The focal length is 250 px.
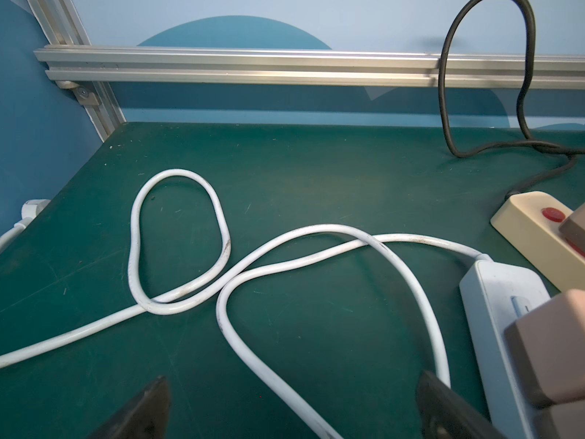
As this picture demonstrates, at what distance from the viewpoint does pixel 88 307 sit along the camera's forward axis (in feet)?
0.582

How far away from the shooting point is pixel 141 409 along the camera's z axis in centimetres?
7.1

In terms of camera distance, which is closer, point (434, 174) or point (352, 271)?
point (352, 271)

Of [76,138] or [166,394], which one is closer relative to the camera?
[166,394]

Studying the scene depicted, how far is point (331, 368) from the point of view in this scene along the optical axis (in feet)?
0.495

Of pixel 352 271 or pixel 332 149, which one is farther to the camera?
pixel 332 149

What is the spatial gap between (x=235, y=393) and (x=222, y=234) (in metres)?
0.120

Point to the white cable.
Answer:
(299, 262)

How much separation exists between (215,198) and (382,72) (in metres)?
0.262

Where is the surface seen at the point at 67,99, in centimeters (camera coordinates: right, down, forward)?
(-32.3, -16.0, 36.3)

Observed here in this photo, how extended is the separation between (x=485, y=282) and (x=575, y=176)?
264mm

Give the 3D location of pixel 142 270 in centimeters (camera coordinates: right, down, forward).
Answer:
(-12.4, 4.0, 20.0)

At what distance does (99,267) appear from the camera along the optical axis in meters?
0.201

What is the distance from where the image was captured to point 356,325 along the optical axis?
17.0 cm

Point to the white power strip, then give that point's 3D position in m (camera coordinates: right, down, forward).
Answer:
(496, 296), at (0.134, 0.048, 0.158)

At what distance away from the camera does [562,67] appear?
1.029 ft

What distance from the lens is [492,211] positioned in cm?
25.5

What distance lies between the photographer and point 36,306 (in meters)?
0.177

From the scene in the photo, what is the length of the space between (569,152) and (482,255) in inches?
10.24
